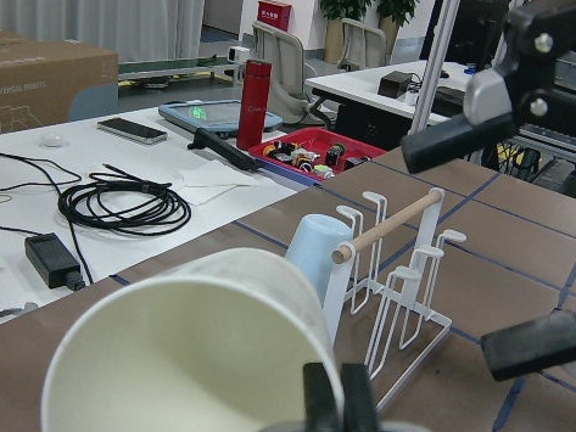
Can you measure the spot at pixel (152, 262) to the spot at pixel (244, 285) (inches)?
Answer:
25.4 in.
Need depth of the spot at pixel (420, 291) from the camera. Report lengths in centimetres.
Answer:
78.9 cm.
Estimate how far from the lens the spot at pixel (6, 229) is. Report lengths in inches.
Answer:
36.7 in.
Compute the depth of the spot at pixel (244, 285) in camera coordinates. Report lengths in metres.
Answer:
0.149 m.
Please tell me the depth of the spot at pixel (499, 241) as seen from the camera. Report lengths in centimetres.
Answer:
100.6 cm.
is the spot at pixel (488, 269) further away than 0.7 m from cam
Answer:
Yes.
